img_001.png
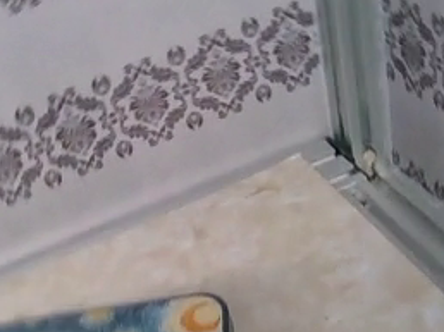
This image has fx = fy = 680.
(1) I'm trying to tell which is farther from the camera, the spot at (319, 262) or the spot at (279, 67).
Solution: spot at (279, 67)
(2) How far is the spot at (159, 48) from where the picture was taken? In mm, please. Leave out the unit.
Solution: 507
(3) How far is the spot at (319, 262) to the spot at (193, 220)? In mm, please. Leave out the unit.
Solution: 108
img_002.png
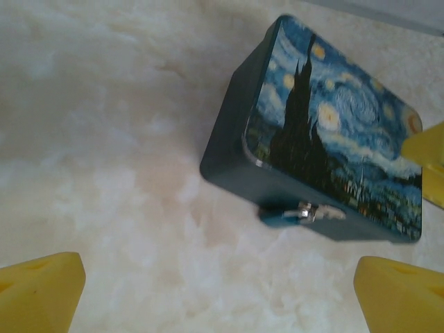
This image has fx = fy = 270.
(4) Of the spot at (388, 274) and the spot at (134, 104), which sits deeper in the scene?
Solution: spot at (134, 104)
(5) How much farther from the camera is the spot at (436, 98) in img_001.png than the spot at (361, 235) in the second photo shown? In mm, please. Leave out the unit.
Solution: 262
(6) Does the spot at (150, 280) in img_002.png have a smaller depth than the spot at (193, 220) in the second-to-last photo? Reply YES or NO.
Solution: YES
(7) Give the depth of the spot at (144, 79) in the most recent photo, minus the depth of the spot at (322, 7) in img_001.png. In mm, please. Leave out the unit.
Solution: -310
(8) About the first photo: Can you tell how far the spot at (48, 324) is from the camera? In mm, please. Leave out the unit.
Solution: 331
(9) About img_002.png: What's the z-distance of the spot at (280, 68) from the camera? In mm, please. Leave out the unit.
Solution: 188
